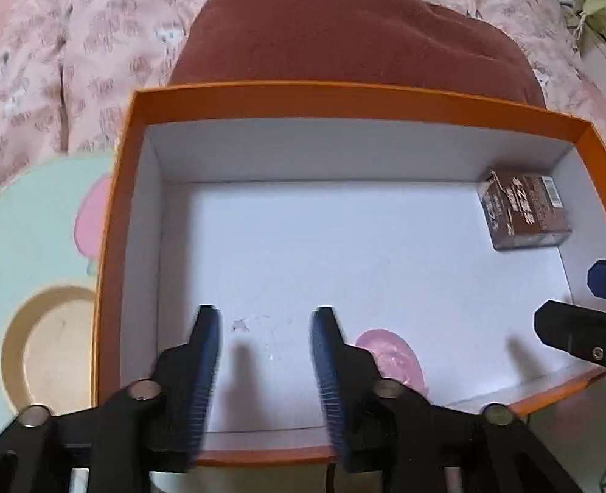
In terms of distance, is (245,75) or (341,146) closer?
(341,146)

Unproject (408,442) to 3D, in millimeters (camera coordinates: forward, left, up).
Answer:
(65, -22, -39)

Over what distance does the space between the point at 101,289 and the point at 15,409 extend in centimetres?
10.1

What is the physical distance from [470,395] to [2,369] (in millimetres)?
226

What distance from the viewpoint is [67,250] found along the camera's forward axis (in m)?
0.16

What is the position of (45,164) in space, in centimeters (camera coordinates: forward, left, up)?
(18.1, 15.3, 4.7)

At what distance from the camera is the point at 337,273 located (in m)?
0.17

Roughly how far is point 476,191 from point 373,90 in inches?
3.85

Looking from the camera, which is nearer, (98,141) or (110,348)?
(110,348)

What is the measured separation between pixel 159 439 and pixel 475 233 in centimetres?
18.2

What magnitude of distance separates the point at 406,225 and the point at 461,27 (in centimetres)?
18.0

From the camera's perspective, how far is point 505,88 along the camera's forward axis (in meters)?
0.22

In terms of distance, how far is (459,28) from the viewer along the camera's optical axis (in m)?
0.23

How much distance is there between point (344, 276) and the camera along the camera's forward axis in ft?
0.57

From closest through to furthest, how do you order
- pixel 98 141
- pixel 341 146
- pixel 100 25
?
pixel 341 146 → pixel 98 141 → pixel 100 25

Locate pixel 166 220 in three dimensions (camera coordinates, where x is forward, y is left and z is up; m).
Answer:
(0.171, 0.065, 0.012)

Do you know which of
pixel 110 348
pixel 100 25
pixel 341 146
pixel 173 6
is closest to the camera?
pixel 110 348

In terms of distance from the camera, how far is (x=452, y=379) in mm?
160

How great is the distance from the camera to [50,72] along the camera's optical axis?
1.120 feet

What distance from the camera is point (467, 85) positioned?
0.21m

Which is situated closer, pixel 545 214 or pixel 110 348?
pixel 110 348

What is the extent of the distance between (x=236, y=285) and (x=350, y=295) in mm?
52

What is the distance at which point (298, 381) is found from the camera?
0.15m
